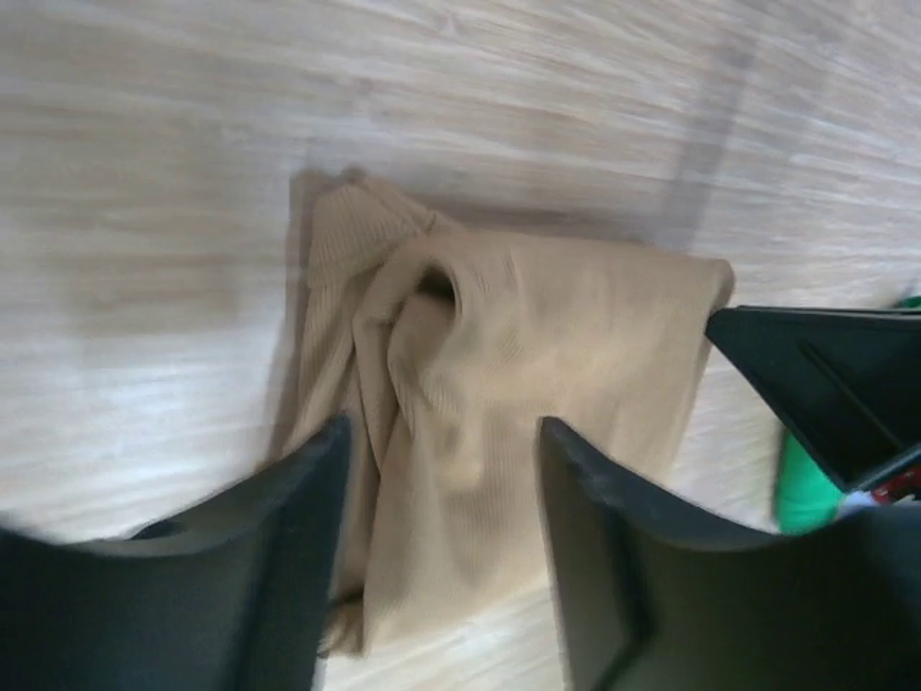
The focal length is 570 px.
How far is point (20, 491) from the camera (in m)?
0.156
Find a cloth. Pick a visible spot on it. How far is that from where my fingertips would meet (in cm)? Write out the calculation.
Where the fingertips would meet: at (449, 418), depth ≈ 14.9 cm
Cloth: at (449, 334), depth ≈ 15.8 cm
Forward = object depth − fingertip depth = 15.8 − 14.9 = 0.9 cm
Right of the fingertips ≈ 0.0 cm
Down from the fingertips ≈ -2.2 cm
Distance = √(forward² + right² + down²) = √(0.9² + 0.0² + (-2.2)²) = 2.4 cm
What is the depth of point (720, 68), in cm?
23.9
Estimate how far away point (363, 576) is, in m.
0.191
